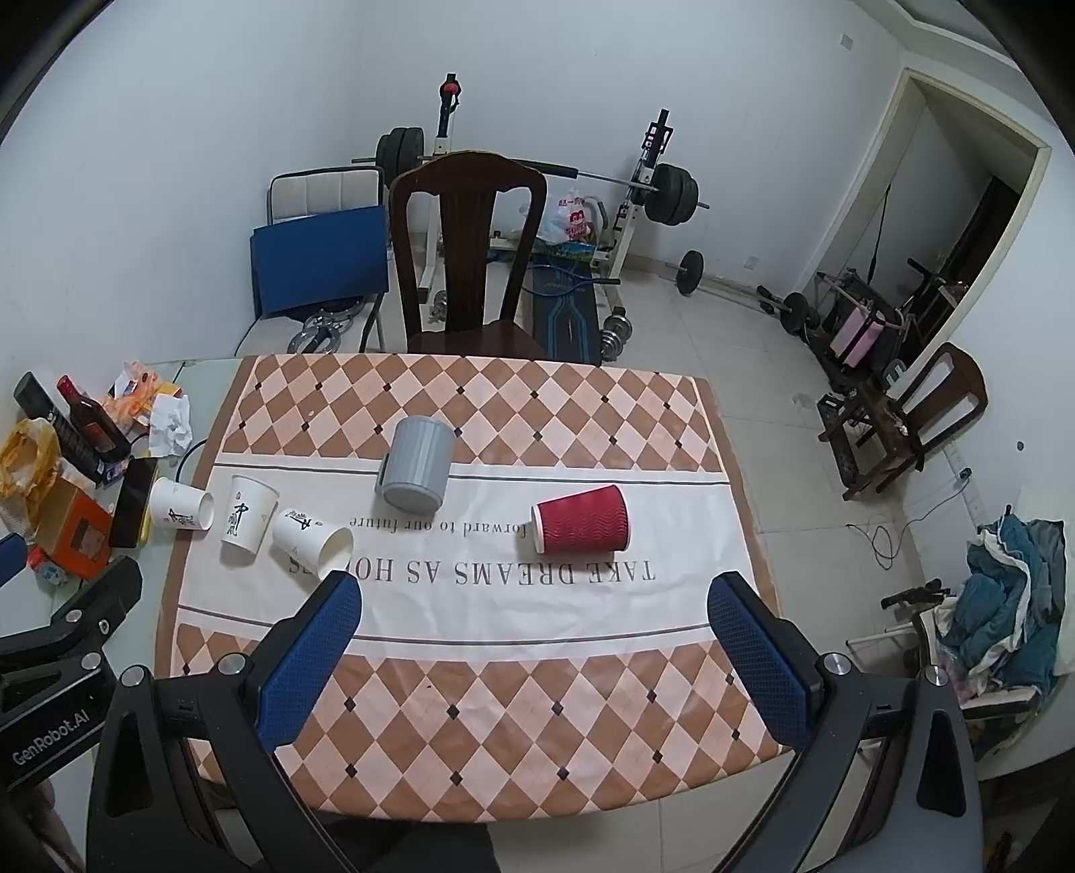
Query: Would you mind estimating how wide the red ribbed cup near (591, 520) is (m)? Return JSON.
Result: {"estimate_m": 0.071}
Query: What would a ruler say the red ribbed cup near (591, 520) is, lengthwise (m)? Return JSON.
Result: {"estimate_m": 0.113}
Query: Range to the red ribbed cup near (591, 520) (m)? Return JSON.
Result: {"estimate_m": 0.485}
